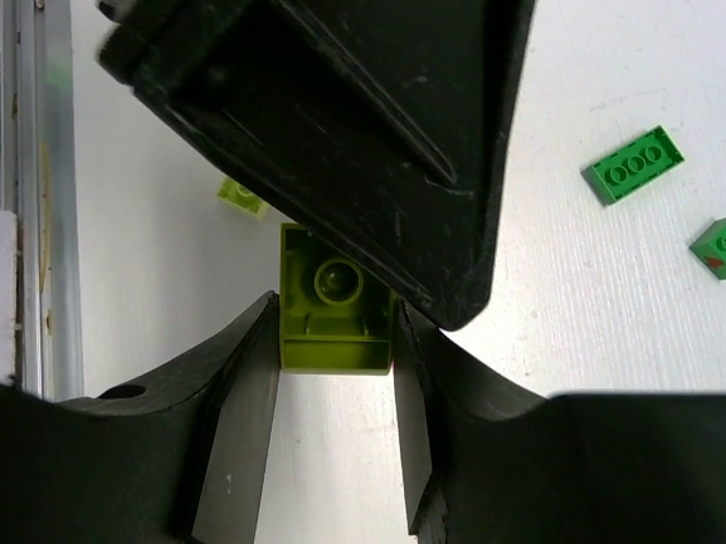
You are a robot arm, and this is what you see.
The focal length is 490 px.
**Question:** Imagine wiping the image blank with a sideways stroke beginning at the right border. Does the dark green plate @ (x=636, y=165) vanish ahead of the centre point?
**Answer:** yes

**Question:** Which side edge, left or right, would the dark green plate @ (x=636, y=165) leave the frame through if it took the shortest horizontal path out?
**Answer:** right

